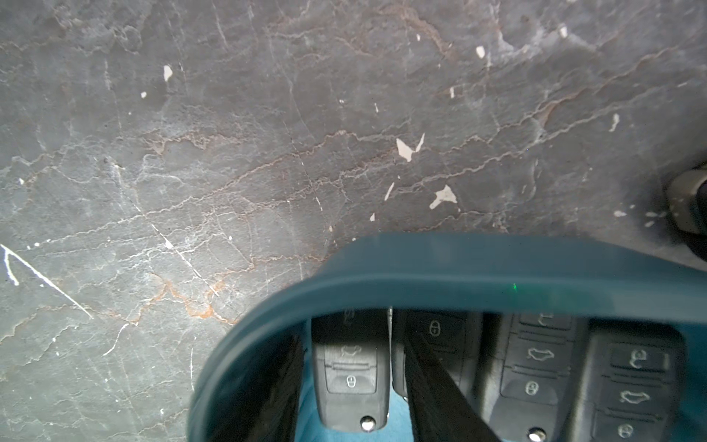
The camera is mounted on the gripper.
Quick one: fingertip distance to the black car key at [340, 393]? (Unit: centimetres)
1.4
